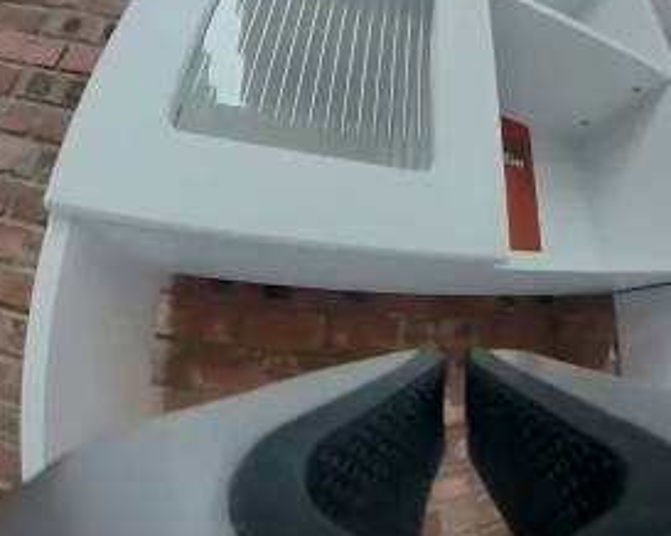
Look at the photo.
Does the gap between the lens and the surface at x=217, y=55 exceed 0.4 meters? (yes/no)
no
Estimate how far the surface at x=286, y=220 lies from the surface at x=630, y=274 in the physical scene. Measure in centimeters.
33.7 centimeters
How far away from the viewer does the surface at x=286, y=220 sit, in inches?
9.0 inches
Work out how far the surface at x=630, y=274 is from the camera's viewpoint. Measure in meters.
0.308 meters
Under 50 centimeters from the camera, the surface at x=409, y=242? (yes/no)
yes
